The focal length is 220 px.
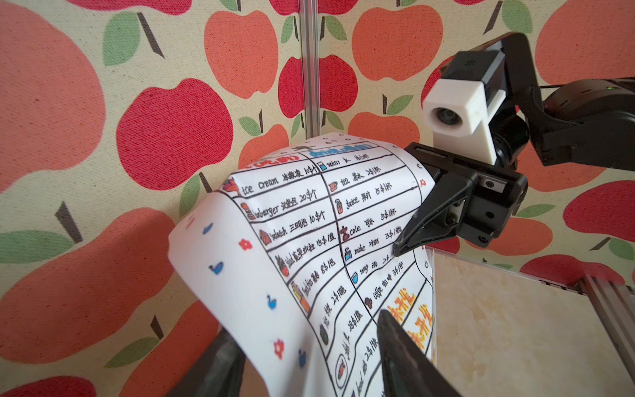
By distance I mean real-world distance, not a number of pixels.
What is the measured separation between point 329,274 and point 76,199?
29.0 cm

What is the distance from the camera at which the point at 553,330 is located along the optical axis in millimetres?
460

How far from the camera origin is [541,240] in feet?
1.812

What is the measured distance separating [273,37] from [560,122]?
1.560ft

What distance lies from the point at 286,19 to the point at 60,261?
54.1cm

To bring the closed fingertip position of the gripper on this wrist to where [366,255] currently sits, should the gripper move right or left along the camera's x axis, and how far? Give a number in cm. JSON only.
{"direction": "right", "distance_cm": 3.8}

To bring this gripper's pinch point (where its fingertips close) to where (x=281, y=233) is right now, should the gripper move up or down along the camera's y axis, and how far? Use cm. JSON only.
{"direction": "up", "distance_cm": 3.1}

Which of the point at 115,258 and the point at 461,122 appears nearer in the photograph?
the point at 461,122

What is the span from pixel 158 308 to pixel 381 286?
0.359 metres

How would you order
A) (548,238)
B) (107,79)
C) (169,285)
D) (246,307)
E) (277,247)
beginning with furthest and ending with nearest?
(548,238)
(169,285)
(107,79)
(277,247)
(246,307)

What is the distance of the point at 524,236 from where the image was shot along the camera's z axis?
565 mm

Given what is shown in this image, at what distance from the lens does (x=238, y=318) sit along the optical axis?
0.086 m

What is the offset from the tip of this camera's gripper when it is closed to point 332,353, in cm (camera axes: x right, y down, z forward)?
(1.0, 3.1, 2.6)

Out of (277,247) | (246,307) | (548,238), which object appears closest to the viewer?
(246,307)

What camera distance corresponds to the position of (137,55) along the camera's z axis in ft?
0.884

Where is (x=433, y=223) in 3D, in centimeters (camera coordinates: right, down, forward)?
(10.5, 2.4, 19.3)

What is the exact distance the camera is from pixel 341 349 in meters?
0.127

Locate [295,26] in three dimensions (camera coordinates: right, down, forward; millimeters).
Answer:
(-41, -367, 520)

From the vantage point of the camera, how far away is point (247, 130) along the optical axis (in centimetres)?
45.3

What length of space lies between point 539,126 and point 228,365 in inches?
11.37

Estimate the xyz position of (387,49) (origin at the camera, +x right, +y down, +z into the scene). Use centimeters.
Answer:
(16.7, -30.3, 49.7)

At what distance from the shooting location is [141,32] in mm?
268

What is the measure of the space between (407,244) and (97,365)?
0.403 m

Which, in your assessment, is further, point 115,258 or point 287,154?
point 115,258

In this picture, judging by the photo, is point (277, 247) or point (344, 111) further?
point (344, 111)

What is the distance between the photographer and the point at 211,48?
352 mm

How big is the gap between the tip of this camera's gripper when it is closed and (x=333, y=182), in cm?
7.8
